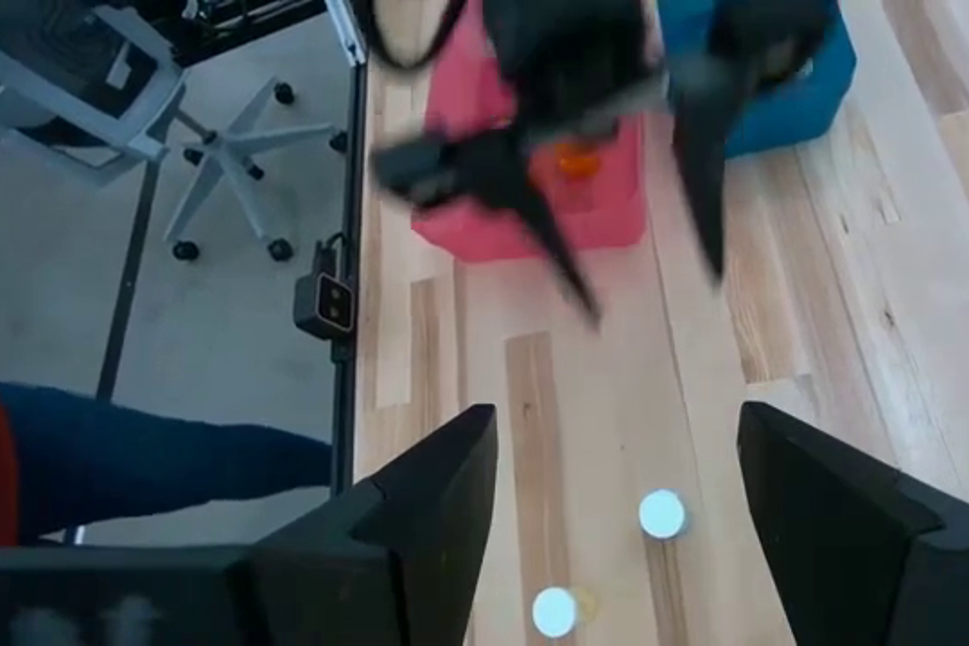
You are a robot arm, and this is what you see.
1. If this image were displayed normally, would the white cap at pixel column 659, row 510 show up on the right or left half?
right
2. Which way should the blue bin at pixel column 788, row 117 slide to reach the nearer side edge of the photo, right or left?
right
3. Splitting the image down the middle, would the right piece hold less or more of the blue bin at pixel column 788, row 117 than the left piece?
more
